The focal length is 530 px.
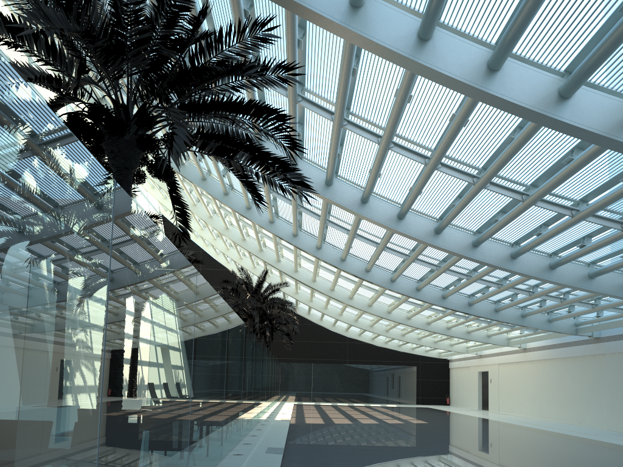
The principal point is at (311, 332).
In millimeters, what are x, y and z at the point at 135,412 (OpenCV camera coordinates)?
(-1357, 620, 4088)

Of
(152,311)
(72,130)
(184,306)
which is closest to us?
(152,311)

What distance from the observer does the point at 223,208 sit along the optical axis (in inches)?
869

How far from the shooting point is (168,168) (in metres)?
7.49

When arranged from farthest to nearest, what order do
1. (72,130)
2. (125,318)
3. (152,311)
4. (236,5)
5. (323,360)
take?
(323,360), (236,5), (72,130), (152,311), (125,318)

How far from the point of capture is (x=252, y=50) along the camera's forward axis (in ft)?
21.3

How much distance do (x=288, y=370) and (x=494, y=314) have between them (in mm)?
19124

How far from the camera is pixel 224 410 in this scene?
29.6 ft

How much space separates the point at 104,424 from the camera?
11.3 ft

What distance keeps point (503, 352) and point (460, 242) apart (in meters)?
16.5

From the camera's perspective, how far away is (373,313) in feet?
81.3

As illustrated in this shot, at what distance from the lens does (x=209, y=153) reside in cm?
817

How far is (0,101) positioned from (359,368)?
34200mm

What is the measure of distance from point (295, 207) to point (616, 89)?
395 inches

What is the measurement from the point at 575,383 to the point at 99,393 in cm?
2065

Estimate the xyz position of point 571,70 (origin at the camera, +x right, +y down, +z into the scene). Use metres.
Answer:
(3.28, -3.31, 6.69)

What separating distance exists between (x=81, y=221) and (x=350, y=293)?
22091 mm

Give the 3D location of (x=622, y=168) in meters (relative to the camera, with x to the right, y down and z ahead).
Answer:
(4.90, -2.58, 8.35)

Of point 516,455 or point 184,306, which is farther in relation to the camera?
point 516,455

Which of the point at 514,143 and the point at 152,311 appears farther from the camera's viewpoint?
the point at 514,143

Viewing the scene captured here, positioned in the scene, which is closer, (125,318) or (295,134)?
(125,318)

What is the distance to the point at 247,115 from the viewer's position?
685cm

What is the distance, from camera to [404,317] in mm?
24787
